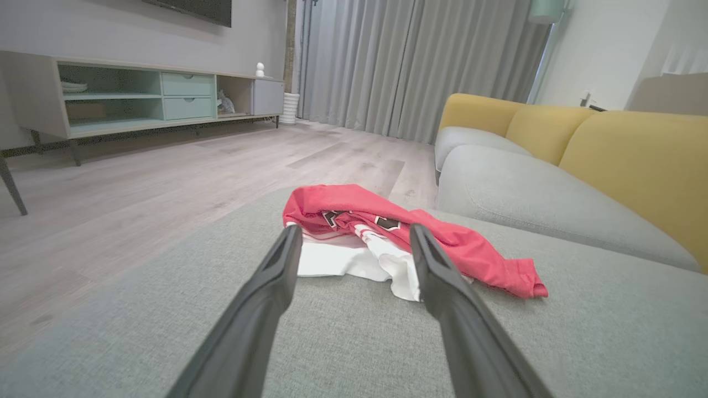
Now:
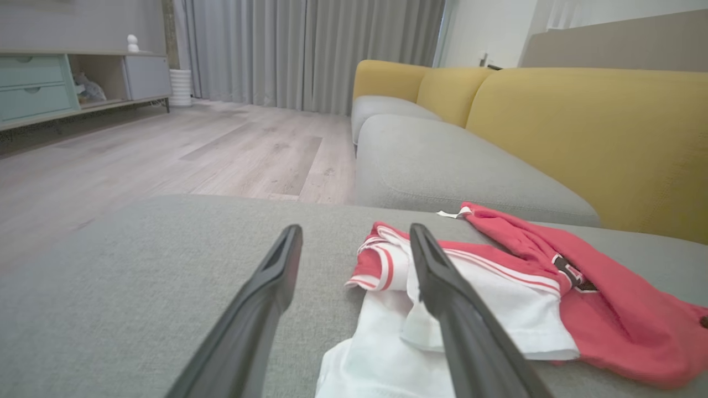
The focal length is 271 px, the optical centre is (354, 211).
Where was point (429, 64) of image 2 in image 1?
[523, 100]
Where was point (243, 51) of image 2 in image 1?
[344, 80]
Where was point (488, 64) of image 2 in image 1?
[590, 104]
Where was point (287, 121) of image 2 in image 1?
[374, 144]
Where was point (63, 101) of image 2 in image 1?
[207, 110]
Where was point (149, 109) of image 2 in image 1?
[262, 123]
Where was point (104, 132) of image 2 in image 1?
[230, 138]
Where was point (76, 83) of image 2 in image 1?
[217, 97]
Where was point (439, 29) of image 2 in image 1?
[537, 66]
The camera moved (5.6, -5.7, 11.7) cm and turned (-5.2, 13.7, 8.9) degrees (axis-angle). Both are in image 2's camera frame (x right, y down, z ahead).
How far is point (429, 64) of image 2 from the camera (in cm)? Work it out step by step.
Match in image 1: (523, 100)
Lens distortion: small
Corrected for the turn = (523, 100) rotated by (5.2, -13.7, -8.9) degrees = (430, 65)
Parallax in x = 430 - 429 = 1 px, too small to triangulate
Depth by eye ≈ 324.8 cm
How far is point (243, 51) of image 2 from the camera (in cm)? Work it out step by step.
Match in image 1: (344, 80)
Lens distortion: small
Corrected for the turn = (344, 80) rotated by (5.2, -13.7, -8.9) degrees = (250, 49)
Parallax in x = 250 - 243 = 7 px, too small to triangulate
Depth by eye ≈ 310.3 cm
